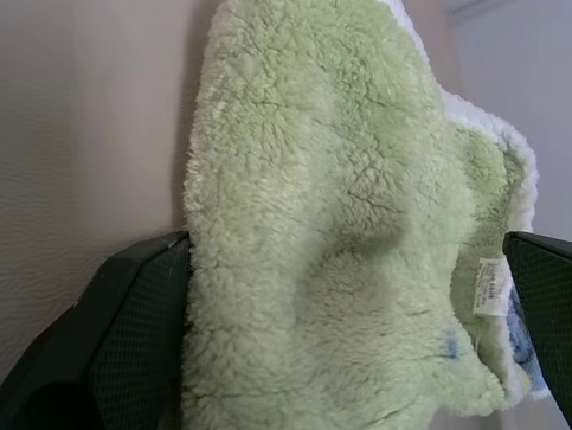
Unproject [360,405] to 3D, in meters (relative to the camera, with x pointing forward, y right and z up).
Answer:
(0.094, 0.015, -0.039)

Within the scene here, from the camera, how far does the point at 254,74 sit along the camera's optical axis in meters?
0.098

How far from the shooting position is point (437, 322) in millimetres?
122

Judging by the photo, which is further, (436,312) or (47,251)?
(436,312)

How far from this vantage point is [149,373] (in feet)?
0.239

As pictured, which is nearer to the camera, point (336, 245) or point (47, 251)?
point (47, 251)

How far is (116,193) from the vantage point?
3.61 inches

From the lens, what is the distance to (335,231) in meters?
0.111

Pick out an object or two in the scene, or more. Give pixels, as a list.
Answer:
- small white tag (492, 286)

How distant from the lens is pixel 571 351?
78mm

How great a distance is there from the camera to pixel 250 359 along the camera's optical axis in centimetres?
8.3

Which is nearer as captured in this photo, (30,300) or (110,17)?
(30,300)

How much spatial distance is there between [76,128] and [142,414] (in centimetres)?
5.3

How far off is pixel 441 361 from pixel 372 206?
45 millimetres

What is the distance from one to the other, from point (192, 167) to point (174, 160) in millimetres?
11

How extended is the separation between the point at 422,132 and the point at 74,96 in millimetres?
84

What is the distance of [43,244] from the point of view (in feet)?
0.261

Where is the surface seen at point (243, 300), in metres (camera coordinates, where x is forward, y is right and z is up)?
(0.086, -0.008, -0.016)
